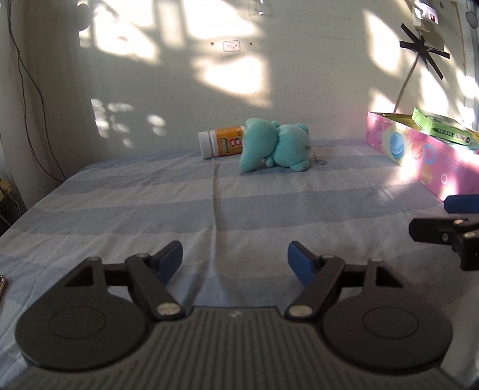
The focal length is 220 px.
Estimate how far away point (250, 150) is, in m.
0.325
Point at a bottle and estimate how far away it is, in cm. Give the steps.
Position in the image: (218, 142)
Opposite edges: (221, 128), (225, 155)
Size in pixels = √((225 - 221)² + (155 - 128)²) = 27 px
Real size ≈ 5.1 cm
Depth = focal length · real size / size in pixels = 220 · 5.1 / 27 = 41.6 cm
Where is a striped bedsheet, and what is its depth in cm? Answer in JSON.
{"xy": [235, 222], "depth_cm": 23.1}
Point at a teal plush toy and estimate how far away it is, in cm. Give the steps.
Position in the image: (285, 145)
Opposite edges: (242, 144), (310, 150)
Size in pixels = √((310 - 242)² + (150 - 144)²) = 68 px
Real size ≈ 10.5 cm
Depth = focal length · real size / size in pixels = 220 · 10.5 / 68 = 34.0 cm
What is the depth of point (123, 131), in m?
0.482
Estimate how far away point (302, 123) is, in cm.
47.1
